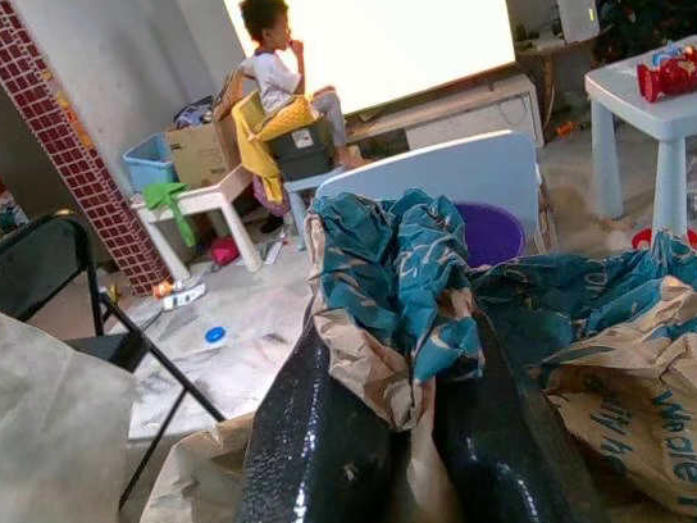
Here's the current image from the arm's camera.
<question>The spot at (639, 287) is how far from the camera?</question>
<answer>3.7 in</answer>
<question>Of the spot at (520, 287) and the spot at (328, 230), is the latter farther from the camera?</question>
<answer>No</answer>
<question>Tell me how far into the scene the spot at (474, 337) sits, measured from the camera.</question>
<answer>2.4 in</answer>
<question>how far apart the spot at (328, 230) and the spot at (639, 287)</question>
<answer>2.3 in</answer>
